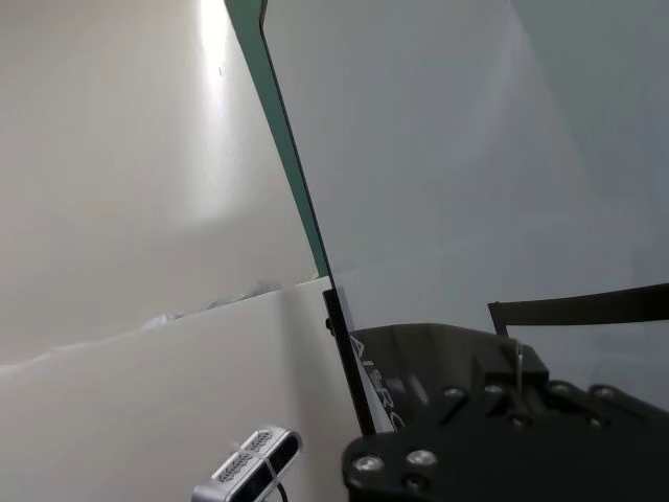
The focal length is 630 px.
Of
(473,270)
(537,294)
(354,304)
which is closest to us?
(537,294)

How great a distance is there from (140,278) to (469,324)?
3.093 feet

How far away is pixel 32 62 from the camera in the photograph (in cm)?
137.0

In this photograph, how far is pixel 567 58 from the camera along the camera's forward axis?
305 mm

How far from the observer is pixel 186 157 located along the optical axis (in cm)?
136.7

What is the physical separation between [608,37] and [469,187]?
168mm

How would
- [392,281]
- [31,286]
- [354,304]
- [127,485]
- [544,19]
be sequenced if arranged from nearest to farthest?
[544,19], [392,281], [354,304], [127,485], [31,286]

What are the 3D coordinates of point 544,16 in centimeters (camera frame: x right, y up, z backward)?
(9.8, 11.9, -31.2)

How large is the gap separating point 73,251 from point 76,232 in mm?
40

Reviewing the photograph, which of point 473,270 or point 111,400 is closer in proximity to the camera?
point 473,270

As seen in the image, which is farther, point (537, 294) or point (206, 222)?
point (206, 222)

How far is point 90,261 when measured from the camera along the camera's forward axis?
1280 millimetres

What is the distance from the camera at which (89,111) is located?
1.36 meters

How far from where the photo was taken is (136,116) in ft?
4.51

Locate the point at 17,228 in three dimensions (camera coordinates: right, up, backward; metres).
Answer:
(-0.653, 0.062, -1.277)

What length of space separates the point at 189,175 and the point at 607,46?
117.2cm

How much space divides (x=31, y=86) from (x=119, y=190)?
300 millimetres

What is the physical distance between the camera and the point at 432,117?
0.46 metres

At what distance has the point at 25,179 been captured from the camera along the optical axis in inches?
51.37

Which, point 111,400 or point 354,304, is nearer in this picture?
point 354,304

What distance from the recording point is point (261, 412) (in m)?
1.06

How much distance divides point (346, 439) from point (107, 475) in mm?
383

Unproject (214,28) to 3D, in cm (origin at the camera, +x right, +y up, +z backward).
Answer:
(-29.5, 52.8, -145.7)
